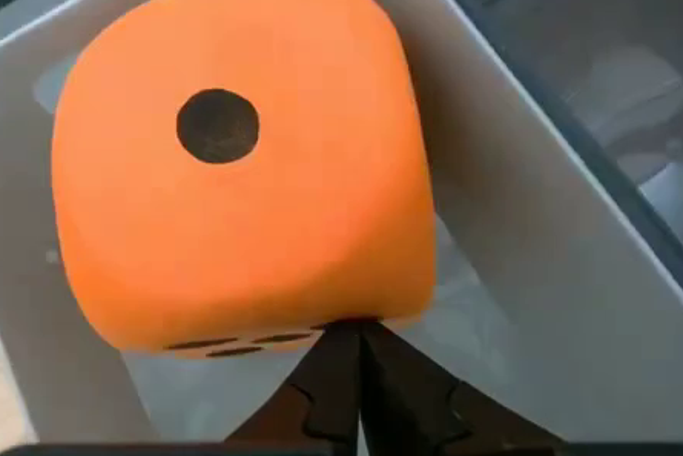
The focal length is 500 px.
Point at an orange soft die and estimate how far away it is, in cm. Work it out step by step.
Location: (241, 186)
Edge pixels: (54, 194), (421, 138)
Apparent size = sqrt((421 - 54)^2 + (194 - 138)^2) = 371 px
Physical size ≈ 7.8 cm
Depth = focal length * physical size / apparent size = 500 * 7.8 / 371 = 10.5 cm
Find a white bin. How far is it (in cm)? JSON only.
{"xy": [510, 335], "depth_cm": 16.0}
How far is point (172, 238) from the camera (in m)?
0.097
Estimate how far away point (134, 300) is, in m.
0.097
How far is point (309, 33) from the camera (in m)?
0.103
